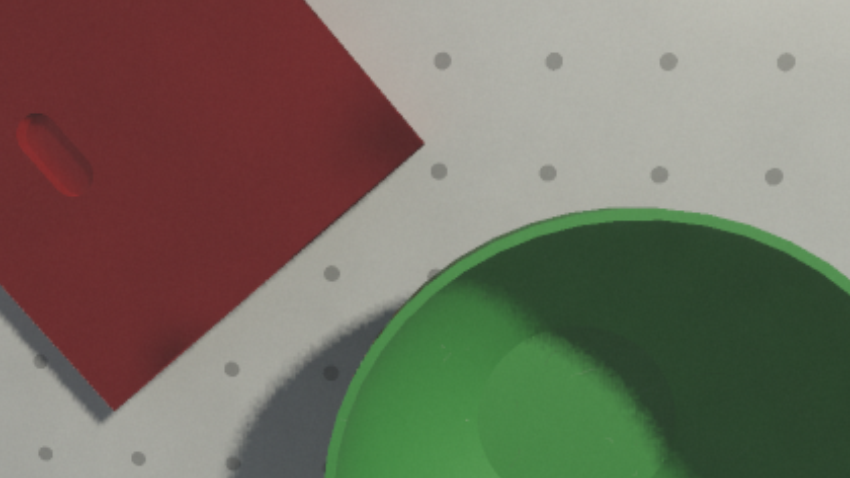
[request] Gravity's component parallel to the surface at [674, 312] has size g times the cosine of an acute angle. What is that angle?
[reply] approximately 47 deg
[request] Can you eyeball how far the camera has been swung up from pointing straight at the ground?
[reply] approximately 7 deg
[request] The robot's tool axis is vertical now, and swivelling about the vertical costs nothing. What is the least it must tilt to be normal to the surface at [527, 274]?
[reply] approximately 49 deg
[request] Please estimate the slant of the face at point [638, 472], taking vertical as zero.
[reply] approximately 89 deg
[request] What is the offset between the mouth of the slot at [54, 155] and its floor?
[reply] approximately 4 millimeters
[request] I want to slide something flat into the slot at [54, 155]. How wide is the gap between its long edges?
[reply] approximately 10 millimeters
